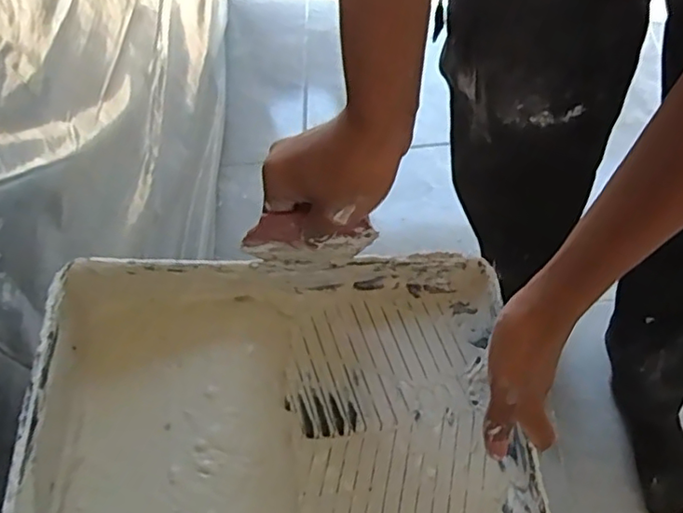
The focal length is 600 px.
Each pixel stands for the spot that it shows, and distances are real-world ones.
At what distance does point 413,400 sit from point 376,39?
27.7cm

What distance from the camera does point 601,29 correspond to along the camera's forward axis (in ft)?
1.636

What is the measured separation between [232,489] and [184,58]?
86.1 cm

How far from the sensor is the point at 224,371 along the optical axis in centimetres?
50.1

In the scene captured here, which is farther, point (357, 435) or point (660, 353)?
point (660, 353)

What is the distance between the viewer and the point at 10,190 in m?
0.540

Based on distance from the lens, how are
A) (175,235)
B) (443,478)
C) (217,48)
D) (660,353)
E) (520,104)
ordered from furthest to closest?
(217,48), (175,235), (660,353), (520,104), (443,478)

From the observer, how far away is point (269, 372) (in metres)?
0.504

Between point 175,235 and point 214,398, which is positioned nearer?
point 214,398

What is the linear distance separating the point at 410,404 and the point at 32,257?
1.183ft

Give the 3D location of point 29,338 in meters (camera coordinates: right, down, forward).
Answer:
(-0.264, 0.072, 0.553)

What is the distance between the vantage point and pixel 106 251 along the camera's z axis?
2.323ft

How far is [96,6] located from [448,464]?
70.2 centimetres

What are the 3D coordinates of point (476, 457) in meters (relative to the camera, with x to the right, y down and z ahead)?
(0.106, 0.157, 0.451)

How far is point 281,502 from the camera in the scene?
44.4 cm

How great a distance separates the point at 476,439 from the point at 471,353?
74 millimetres

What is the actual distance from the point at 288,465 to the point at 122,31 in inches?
26.21

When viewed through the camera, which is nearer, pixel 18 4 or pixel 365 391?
pixel 365 391

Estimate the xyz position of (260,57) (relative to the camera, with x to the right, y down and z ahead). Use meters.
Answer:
(-0.180, -0.461, 1.453)

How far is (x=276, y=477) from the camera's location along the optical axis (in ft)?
1.492

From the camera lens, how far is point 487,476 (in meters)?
0.442

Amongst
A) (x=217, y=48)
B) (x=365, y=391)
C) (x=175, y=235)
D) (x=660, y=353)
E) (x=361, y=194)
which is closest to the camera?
(x=361, y=194)

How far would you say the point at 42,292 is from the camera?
586 mm
